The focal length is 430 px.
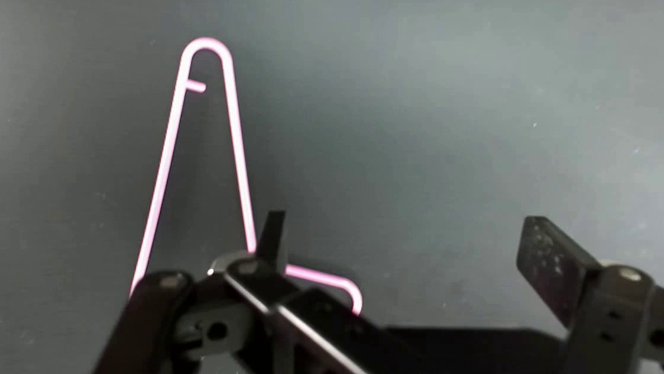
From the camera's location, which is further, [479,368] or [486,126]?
[486,126]

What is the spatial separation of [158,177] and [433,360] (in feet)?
1.086

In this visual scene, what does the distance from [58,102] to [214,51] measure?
133 millimetres

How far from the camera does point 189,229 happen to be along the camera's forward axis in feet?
1.234

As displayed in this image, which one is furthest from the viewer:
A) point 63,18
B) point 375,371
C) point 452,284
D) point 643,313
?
point 452,284

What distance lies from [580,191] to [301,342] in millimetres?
388

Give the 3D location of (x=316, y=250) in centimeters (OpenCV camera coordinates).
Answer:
(-1.4, 5.6, 38.9)

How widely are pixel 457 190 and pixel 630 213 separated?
0.166m

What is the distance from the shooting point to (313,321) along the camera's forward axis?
0.290 feet

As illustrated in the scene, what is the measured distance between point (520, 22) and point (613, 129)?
0.128 m

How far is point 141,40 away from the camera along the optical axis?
34.2cm

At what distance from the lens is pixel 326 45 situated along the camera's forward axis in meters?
0.354

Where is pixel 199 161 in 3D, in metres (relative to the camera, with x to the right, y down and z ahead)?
(-0.111, -0.022, 0.362)

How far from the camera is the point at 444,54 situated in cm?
36.3

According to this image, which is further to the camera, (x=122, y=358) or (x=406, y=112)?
(x=406, y=112)

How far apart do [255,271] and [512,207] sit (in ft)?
1.108

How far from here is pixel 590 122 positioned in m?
0.385

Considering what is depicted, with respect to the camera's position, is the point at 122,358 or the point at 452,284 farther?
the point at 452,284

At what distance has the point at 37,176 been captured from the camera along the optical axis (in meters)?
0.356

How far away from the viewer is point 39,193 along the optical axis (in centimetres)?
35.9

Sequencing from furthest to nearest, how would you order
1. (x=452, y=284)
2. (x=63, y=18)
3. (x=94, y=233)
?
(x=452, y=284) → (x=94, y=233) → (x=63, y=18)

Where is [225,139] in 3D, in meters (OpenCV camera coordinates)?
(-0.089, -0.040, 0.361)

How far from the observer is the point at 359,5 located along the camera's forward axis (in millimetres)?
349
